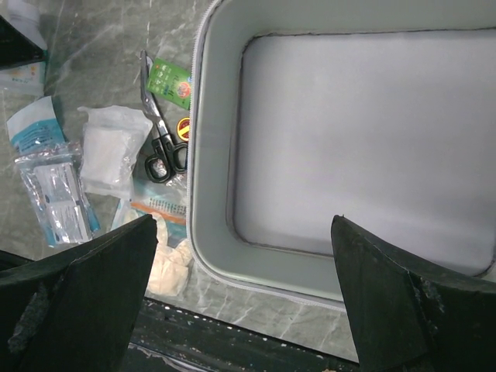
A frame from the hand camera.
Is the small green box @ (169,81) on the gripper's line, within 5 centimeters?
no

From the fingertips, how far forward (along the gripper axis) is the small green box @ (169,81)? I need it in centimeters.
around 19.8 centimeters

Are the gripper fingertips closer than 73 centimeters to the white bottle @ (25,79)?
yes

